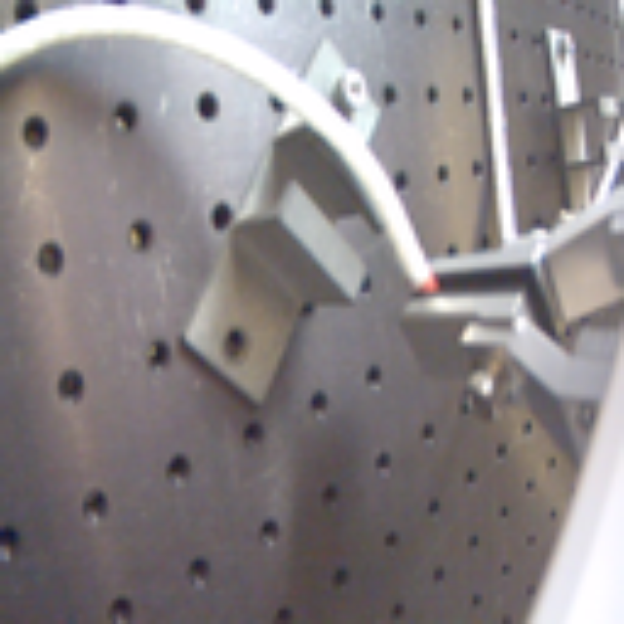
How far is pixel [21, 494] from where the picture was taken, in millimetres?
~112 mm
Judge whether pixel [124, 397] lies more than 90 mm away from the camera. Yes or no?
Yes
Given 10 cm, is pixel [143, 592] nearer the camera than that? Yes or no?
No
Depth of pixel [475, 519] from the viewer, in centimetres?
~22.0 cm
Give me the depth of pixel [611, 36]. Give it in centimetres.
~32.4 cm
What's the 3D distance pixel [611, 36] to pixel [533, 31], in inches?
~5.3 in
